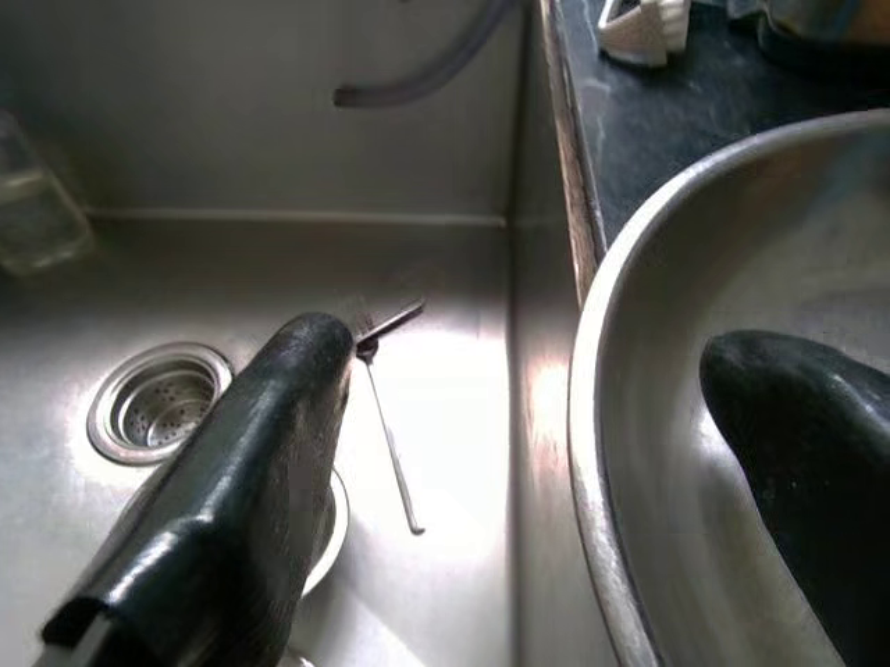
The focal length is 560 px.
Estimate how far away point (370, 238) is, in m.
0.506
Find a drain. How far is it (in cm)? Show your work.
Location: (159, 395)
Opposite edges: (108, 457), (197, 345)
Size in the image = √((197 − 108)² + (457 − 345)²) = 143 px
True size ≈ 10.0 cm
Distance = focal length × true size ÷ size in the image = 560 × 10.0 ÷ 143 = 39.2 cm
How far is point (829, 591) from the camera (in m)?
0.072
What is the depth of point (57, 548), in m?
0.348
